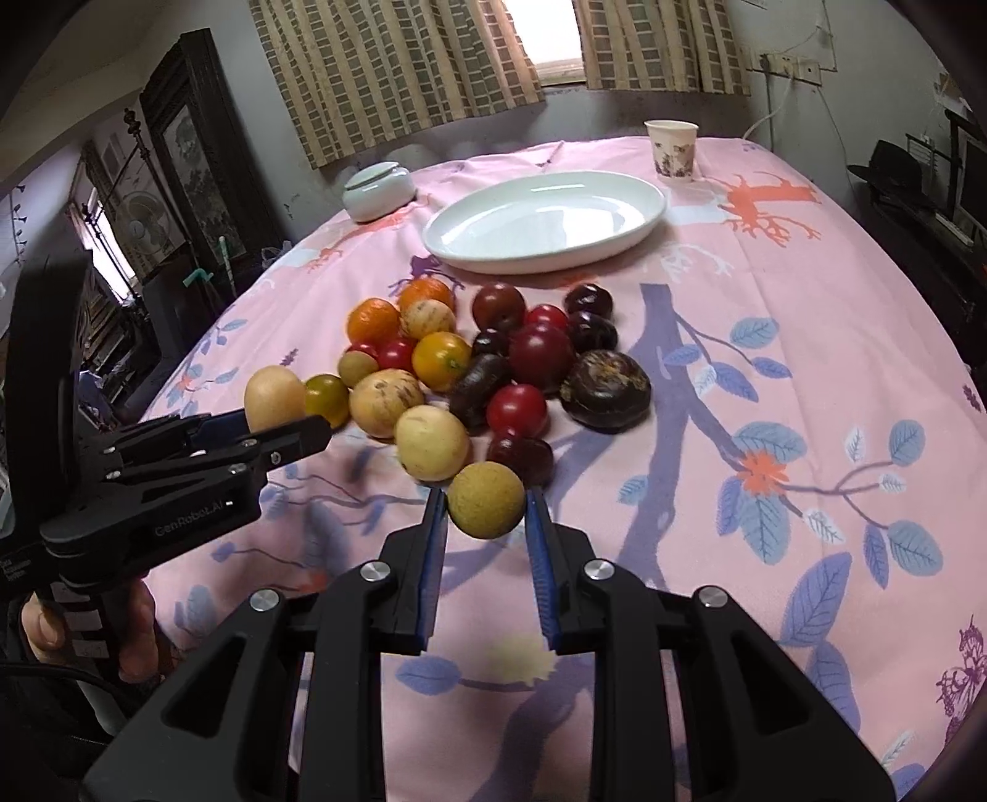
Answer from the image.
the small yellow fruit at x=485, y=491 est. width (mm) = 23
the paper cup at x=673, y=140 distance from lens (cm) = 35.2
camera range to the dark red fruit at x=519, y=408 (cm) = 18.8
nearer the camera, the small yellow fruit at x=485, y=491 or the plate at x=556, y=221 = small yellow fruit
